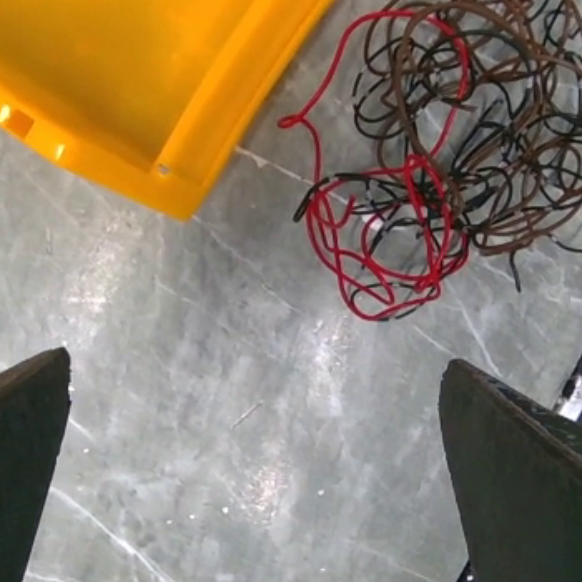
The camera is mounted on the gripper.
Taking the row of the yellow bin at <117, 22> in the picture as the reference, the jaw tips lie below it.
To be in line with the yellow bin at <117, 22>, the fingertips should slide 2.4 in left.
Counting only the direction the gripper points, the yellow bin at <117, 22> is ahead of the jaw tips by 6.6 in.
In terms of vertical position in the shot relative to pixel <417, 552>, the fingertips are further up.
